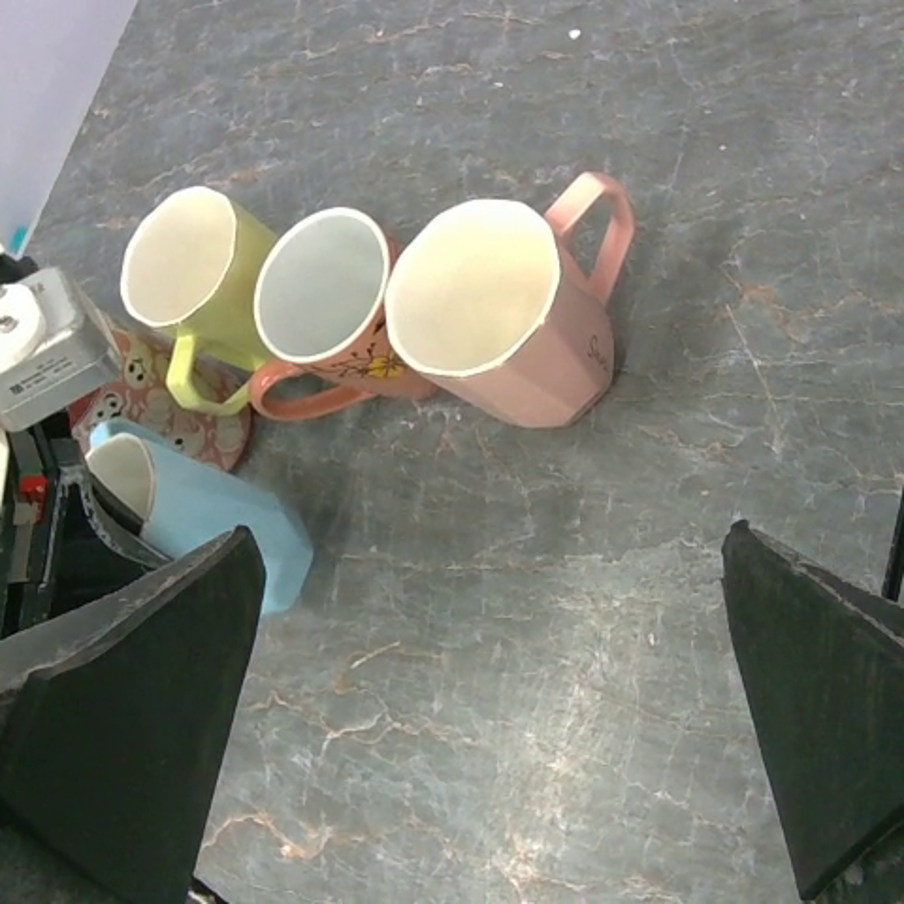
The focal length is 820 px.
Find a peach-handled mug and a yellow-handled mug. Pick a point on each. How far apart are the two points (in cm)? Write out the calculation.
Peach-handled mug: at (328, 264), depth ≈ 42.2 cm
Yellow-handled mug: at (200, 243), depth ≈ 43.8 cm
Gap across the image ≈ 7.5 cm
Depth gap = 43.8 - 42.2 = 1.6 cm
Straight-line distance = sqrt(gap across the image^2 + depth gap^2) = sqrt(7.5^2 + 1.6^2) = 7.7 cm
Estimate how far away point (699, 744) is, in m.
0.366
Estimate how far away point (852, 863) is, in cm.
9.6
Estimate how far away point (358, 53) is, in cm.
58.2
